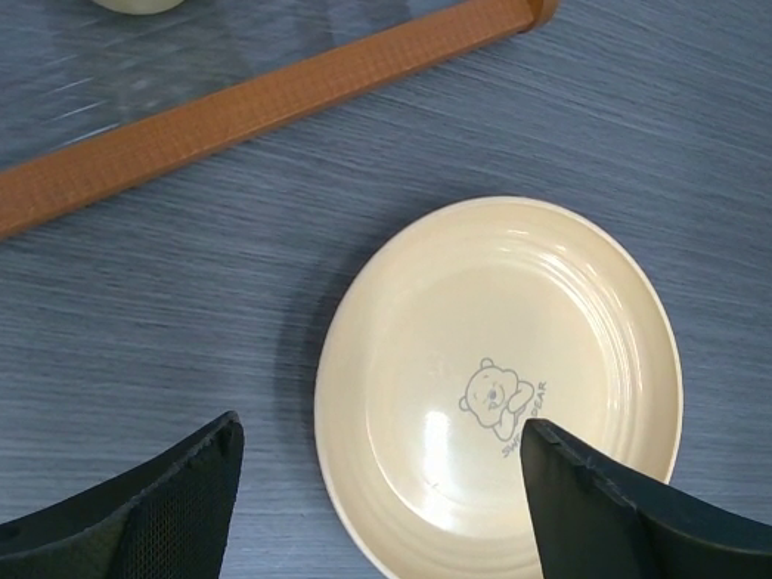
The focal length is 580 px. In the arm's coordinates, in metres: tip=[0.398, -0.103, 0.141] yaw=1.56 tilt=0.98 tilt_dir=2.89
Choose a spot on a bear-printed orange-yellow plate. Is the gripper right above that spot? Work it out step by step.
Bear-printed orange-yellow plate: pixel (502, 313)
Where the gripper would land: (312, 414)
Gap right in the image ≈ 0.097 m
Gap up in the image ≈ 0.047 m
Image right, in the arm's axes = (cos(yaw), sin(yaw)) = (cos(1.56), sin(1.56)) = (0.011, 1.000)
Image up, in the arm's axes = (-sin(yaw), cos(yaw)) = (-1.000, 0.011)
Move = gap right * image right + gap up * image up = 0.097 * (0.011, 1.000) + 0.047 * (-1.000, 0.011) = (-0.046, 0.098) m
Target = tip + move = (0.398, -0.103) + (-0.046, 0.098) = (0.352, -0.005) m
Distance to move = sqrt((-0.046)^2 + 0.098^2) = 0.108 m
Lined up (within 0.02 m)? 0.108 >= 0.02, so no
